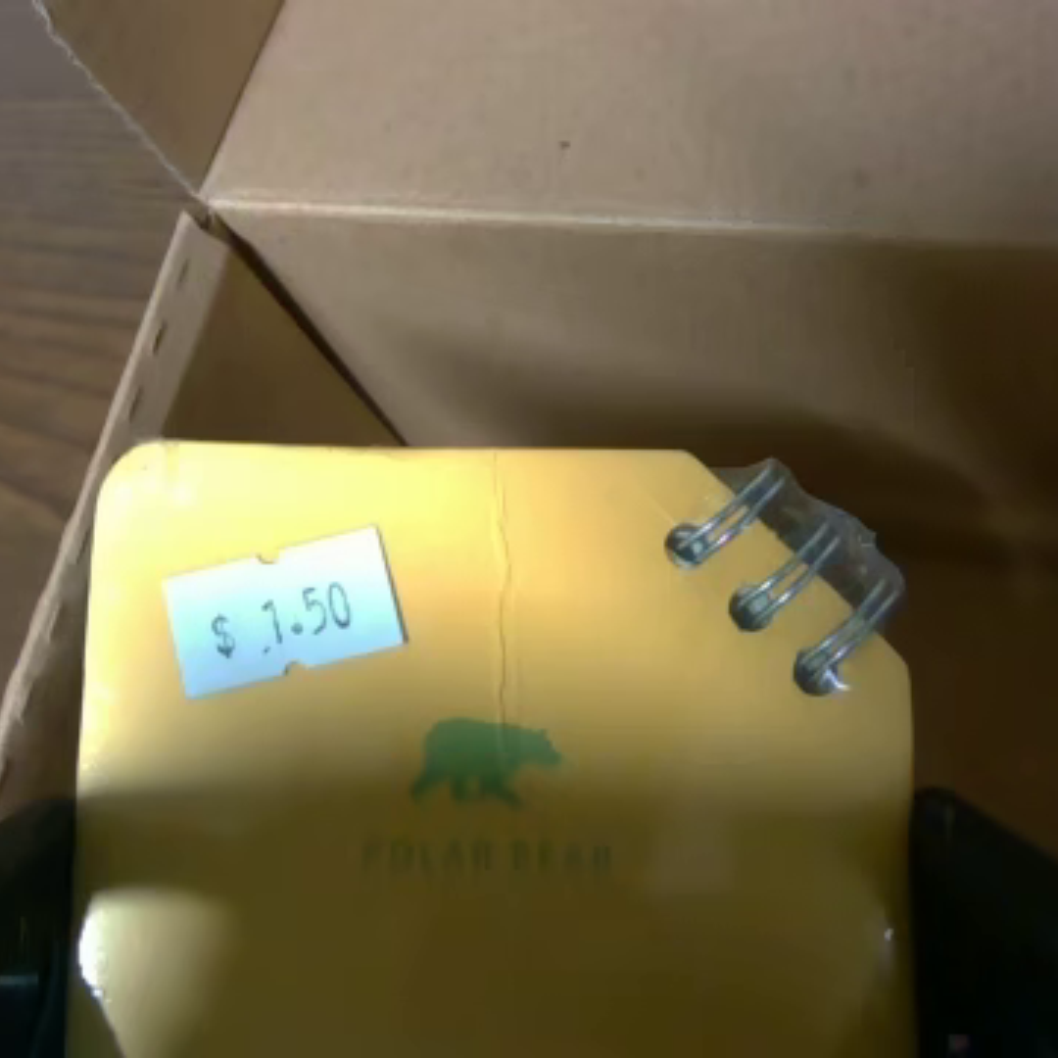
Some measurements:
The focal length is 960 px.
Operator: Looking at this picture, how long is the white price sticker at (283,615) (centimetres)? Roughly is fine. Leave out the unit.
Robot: 2
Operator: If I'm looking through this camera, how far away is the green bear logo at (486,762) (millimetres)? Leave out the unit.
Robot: 84
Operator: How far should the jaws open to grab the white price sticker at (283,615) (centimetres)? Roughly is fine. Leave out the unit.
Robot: 1
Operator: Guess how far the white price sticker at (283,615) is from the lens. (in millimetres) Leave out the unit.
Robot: 88
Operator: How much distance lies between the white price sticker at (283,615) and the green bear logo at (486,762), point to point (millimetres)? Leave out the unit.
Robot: 23
